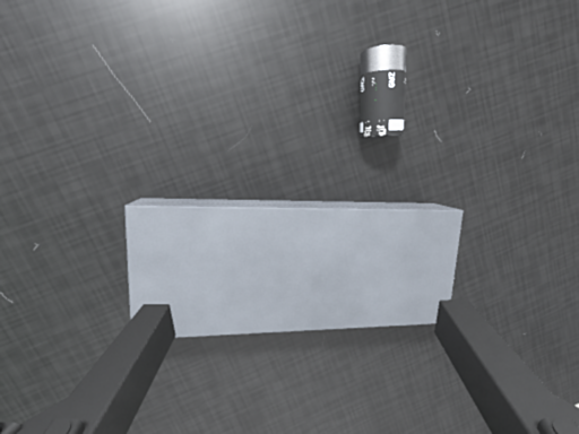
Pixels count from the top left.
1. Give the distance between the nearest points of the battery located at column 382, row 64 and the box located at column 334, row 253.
5.3 centimetres
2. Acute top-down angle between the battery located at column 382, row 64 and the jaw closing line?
89°
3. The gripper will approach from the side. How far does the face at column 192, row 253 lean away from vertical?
90°
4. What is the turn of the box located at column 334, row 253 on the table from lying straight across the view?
2°
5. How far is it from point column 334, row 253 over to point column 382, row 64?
13.8 centimetres
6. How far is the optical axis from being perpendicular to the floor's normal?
76°
